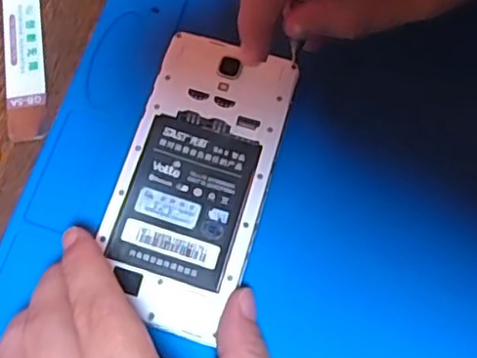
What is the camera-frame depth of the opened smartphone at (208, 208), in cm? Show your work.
Edges: (228, 43), (150, 326)
Actual span parallel to the image plane ≈ 14.2 cm
Span in the image = √((228 - 150)² + (326 - 43)²) = 294 px
Focal length ≈ 620 px
Depth = focal length × actual span / span in the image = 620 × 14.2 / 294 = 29.9 cm
